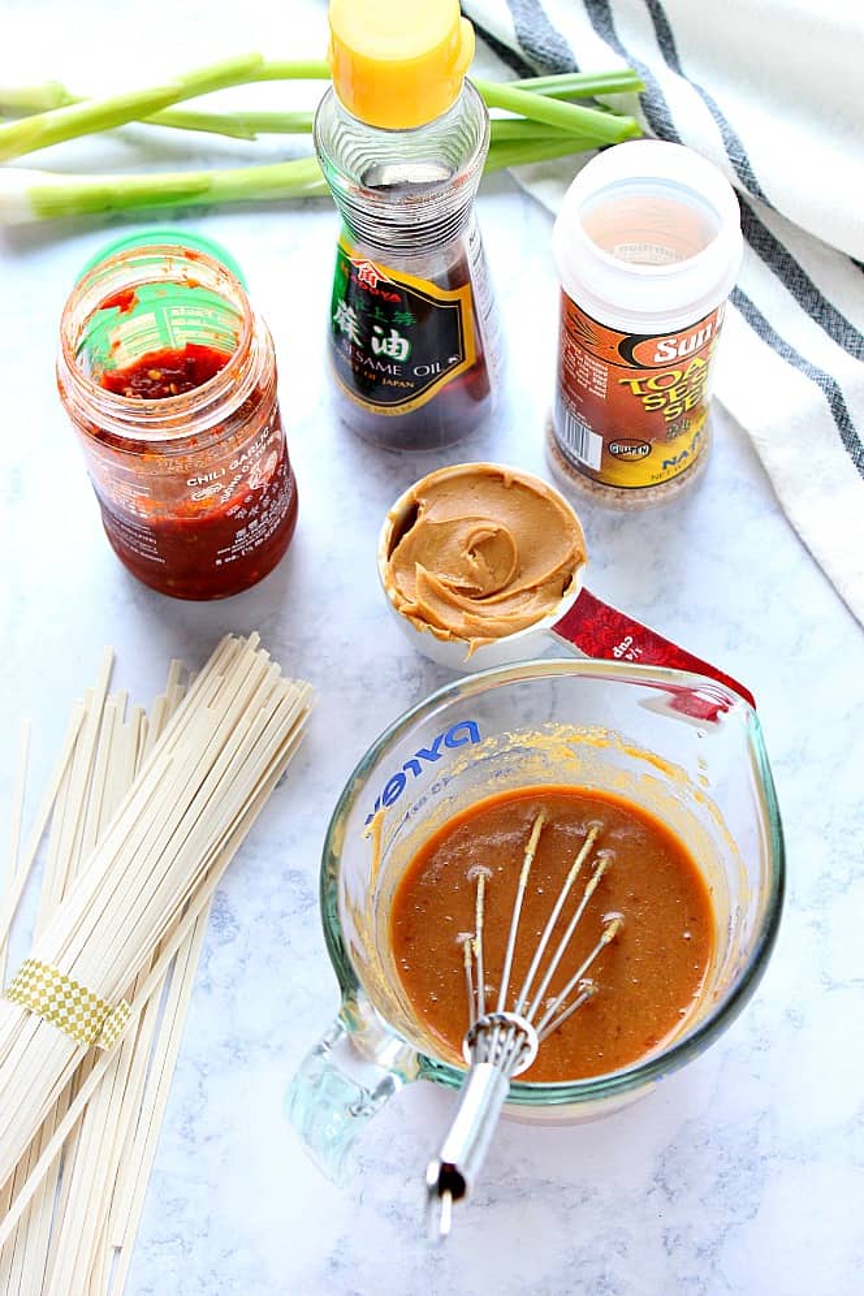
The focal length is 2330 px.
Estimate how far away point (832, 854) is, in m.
0.691
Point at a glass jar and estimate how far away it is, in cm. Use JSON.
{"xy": [177, 418], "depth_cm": 64.9}
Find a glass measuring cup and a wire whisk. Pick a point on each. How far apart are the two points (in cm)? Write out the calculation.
Glass measuring cup: at (501, 757), depth: about 66.7 cm
Wire whisk: at (519, 1022), depth: about 57.3 cm
Difference across the image: about 6.0 cm
Depth difference = 66.7 - 57.3 = 9.4 cm
Straight-line distance = sqrt(difference across the image^2 + depth difference^2) = sqrt(6.0^2 + 9.4^2) = 11.2 cm
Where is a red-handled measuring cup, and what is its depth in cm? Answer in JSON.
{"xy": [557, 626], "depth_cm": 68.6}
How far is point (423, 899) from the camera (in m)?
0.651
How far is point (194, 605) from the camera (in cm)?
72.6
